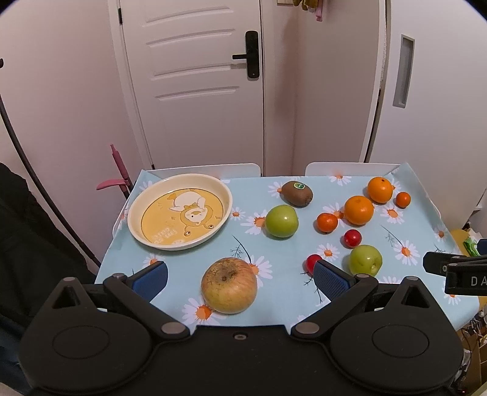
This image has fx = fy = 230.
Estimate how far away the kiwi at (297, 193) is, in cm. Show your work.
Actual size: about 6.3 cm
Opposite edges: (282, 186), (311, 200)
Size in pixels = sqrt((311 - 282)^2 + (200 - 186)^2) = 32 px
Depth = focal length * actual size / size in pixels = 230 * 6.3 / 32 = 45.3 cm
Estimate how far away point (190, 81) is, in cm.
110.7
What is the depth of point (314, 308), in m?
0.285
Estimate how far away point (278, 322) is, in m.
0.276
